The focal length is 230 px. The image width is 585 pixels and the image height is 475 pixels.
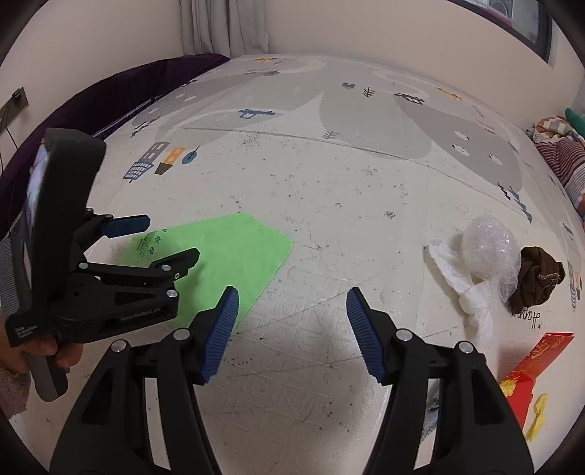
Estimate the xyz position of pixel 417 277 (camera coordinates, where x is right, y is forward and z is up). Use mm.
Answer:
(121, 191, -41)

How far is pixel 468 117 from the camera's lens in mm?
474

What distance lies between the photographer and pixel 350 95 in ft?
1.508

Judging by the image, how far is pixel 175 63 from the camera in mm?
590

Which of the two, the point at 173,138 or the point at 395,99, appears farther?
the point at 395,99

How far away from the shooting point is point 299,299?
188mm

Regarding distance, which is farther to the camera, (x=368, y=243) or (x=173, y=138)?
(x=173, y=138)

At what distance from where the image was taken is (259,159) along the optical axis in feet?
0.945

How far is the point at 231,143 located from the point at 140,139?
0.254 m

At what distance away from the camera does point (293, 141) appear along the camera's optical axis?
306mm

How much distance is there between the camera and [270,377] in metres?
0.152

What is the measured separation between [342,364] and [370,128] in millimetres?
358

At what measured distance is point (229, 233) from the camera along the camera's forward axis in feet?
0.746

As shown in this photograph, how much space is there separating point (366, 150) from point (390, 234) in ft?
0.436

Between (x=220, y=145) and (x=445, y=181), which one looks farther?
(x=220, y=145)

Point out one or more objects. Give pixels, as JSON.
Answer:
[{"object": "bunched brown fabric", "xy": [538, 280]}, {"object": "red printed packet", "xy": [530, 369]}, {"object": "small yellow scrap", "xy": [538, 413]}]

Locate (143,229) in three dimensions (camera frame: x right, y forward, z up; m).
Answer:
(-0.155, 0.198, 0.005)

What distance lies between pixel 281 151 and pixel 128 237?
23.3 cm
